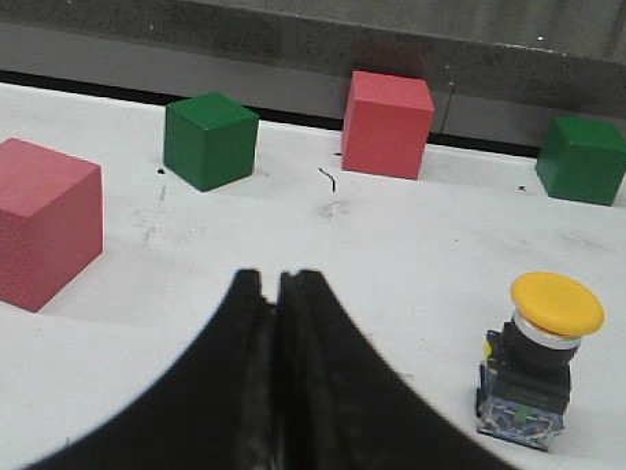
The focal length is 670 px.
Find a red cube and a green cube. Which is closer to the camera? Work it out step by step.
Red cube: at (18, 210), depth: about 31.8 cm
Green cube: at (210, 134), depth: about 44.3 cm
Compare the depths: 31.8 < 44.3
Closer: red cube
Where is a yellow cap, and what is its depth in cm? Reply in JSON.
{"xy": [554, 302], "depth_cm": 28.5}
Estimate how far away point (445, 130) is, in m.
0.574
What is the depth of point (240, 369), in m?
0.084
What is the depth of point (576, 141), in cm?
49.9
